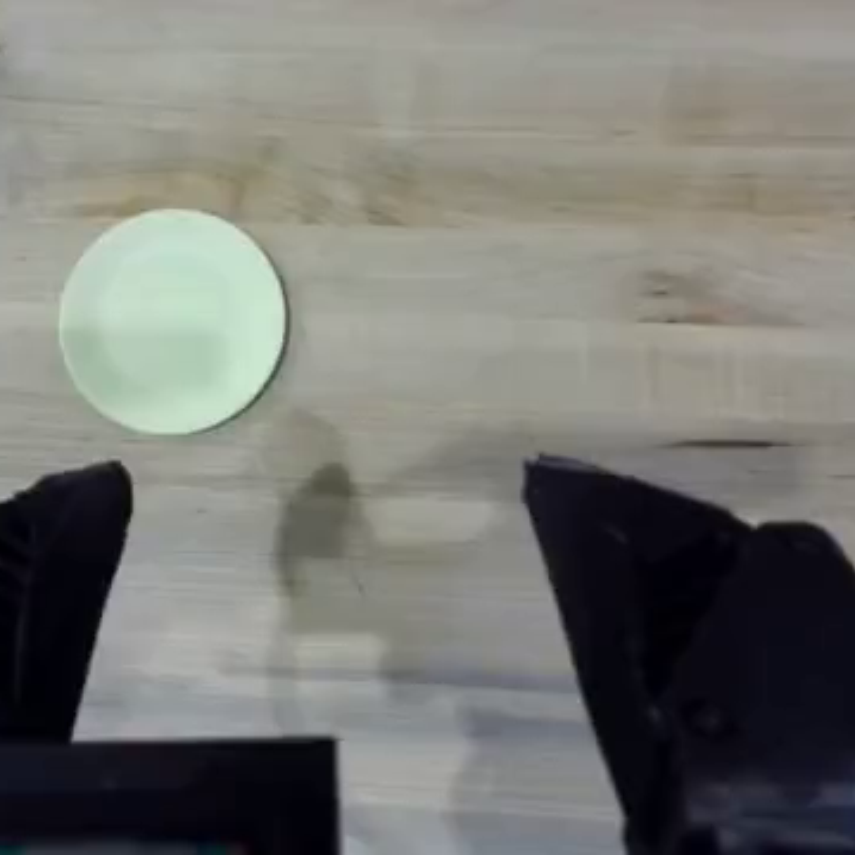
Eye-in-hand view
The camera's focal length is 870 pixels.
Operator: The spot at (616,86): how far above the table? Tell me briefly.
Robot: It's 0.0 inches up.
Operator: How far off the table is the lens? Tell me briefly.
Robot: It's 16.8 inches up.
